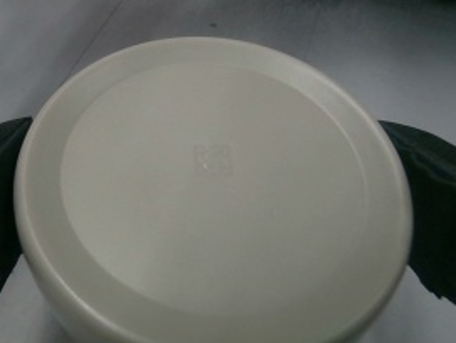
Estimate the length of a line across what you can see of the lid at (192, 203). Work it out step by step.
Actual size ≈ 7.8 cm
Endpoints: (15, 203), (410, 203)
Size in the image = 410 − 15 = 395 px
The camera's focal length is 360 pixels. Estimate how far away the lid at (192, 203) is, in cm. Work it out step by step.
Distance = focal length × actual size / size in the image = 360 × 7.8 / 395 = 7.1 cm
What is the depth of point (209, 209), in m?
0.07
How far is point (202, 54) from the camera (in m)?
0.09
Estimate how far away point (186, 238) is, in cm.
6.9
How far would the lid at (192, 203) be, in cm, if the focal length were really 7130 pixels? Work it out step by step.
Distance = focal length × actual size / size in the image = 7130 × 7.8 / 395 = 140.8 cm
